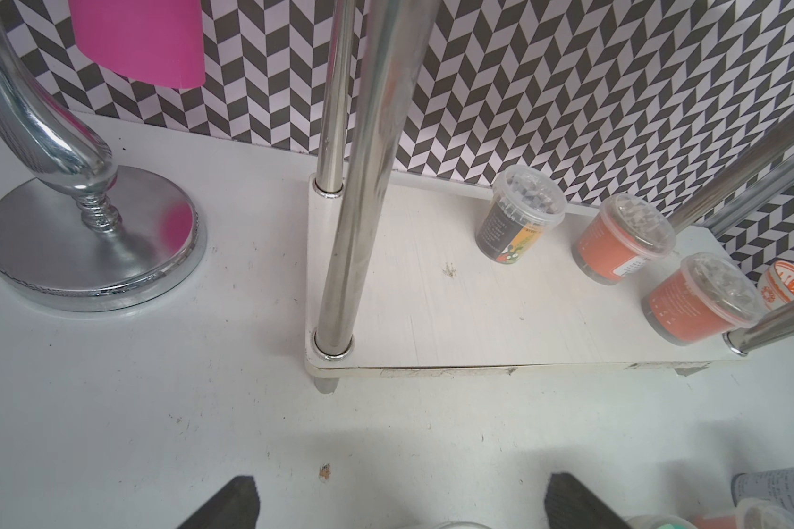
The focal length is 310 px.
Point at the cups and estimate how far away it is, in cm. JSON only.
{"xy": [519, 219], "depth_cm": 28.0}
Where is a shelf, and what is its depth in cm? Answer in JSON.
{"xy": [446, 302], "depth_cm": 28.1}
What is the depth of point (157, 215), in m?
0.295
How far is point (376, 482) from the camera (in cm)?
25.3
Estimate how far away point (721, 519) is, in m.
0.276
